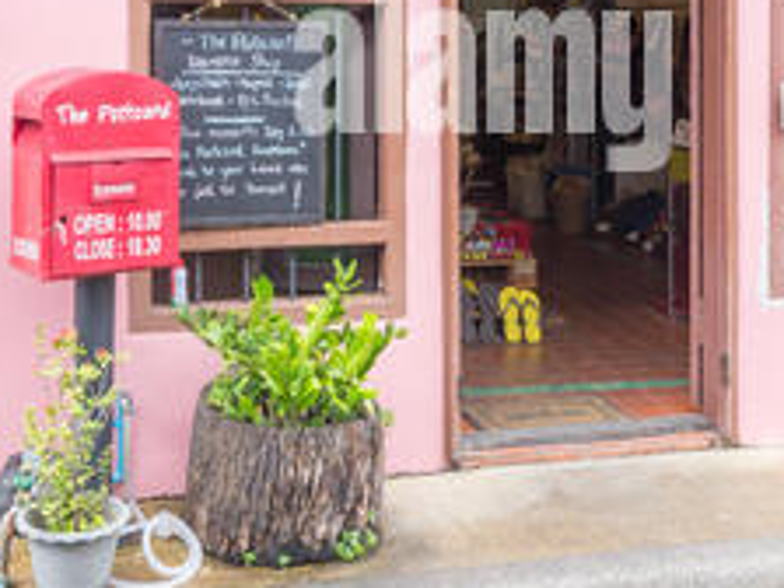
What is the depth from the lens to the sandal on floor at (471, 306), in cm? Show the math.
Edge pixels: (469, 278), (473, 342)
True size across the line of sight ≈ 37.3 cm
Apparent size = √((473 − 469)² + (342 − 278)²) = 64 px
Focal length ≈ 1470 px
Distance = focal length × true size / apparent size = 1470 × 37.3 / 64 = 856.7 cm
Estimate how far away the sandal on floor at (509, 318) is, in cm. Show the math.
Edge pixels: (507, 287), (512, 343)
True size across the line of sight ≈ 32.9 cm
Apparent size = √((512 − 507)² + (343 − 287)²) = 56 px
Distance = focal length × true size / apparent size = 1470 × 32.9 / 56 = 863.6 cm
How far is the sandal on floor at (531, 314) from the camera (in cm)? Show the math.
Edge pixels: (531, 290), (532, 344)
True size across the line of sight ≈ 31.2 cm
Apparent size = √((532 − 531)² + (344 − 290)²) = 54 px
Distance = focal length × true size / apparent size = 1470 × 31.2 / 54 = 849.3 cm
